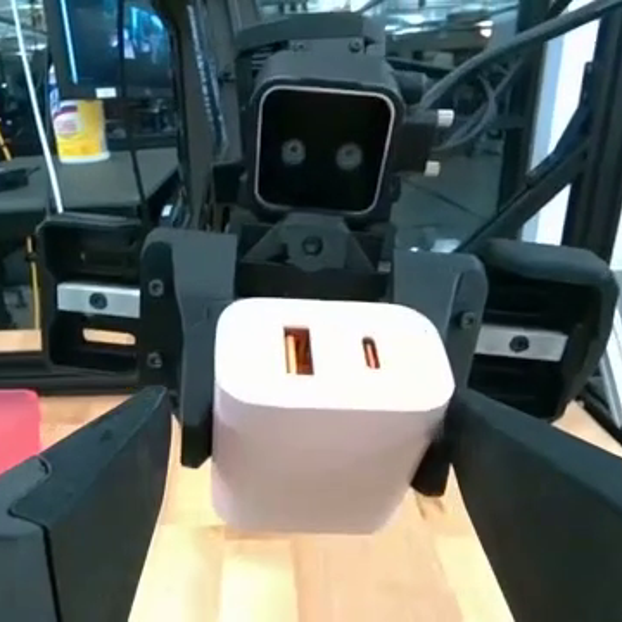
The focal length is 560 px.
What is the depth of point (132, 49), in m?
0.787
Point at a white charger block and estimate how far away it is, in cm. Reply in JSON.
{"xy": [334, 386], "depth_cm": 9.6}
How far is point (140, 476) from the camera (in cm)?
8.6
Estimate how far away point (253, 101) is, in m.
0.183
